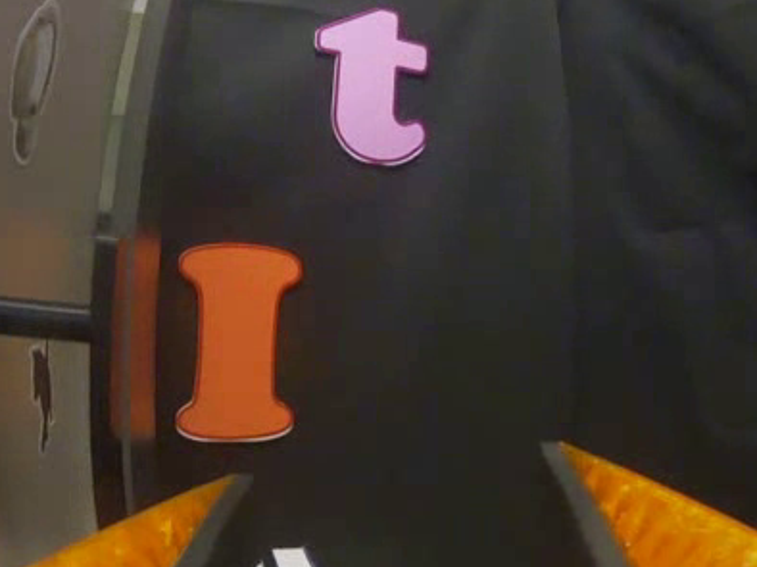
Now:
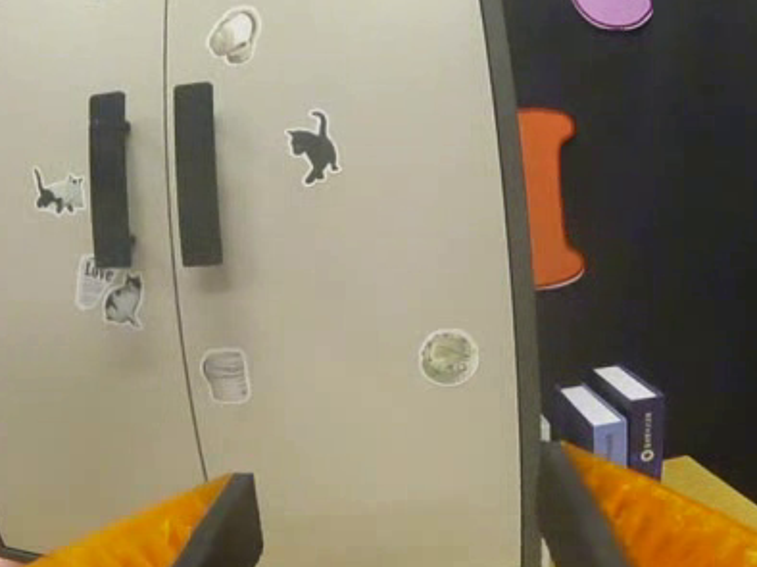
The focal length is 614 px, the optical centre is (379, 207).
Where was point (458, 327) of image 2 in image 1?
out of view
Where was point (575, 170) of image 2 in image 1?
[294, 319]
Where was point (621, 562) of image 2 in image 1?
on the gripper
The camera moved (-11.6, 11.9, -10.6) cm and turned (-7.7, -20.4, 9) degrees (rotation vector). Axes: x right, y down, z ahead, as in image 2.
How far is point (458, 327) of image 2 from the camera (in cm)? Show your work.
Match in image 1: out of view, so can't triangulate
Estimated depth: about 42.3 cm
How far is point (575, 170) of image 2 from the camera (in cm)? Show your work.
Match in image 1: (294, 319)
Lens distortion: too large to triangulate
Estimated depth: about 93.8 cm
